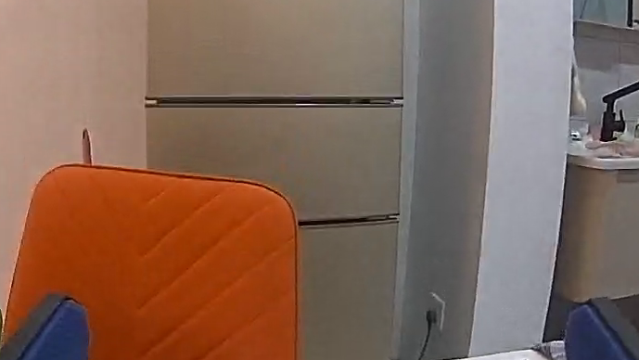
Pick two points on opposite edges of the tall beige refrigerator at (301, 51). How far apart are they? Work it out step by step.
Actual size ~ 50.3 cm
Opposite edges: (150, 48), (402, 53)
Size in the image = sqrt((402 - 150)**2 + (53 - 48)**2) = 252 px
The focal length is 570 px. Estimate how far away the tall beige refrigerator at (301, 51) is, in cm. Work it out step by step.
Depth = focal length * actual size / size in the image = 570 * 50.3 / 252 = 113.8 cm
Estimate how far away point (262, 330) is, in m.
0.54
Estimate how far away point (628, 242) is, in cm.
143.3
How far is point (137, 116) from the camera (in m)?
1.53
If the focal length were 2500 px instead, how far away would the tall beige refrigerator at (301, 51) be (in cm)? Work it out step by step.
Depth = focal length * actual size / size in the image = 2500 * 50.3 / 252 = 499.0 cm
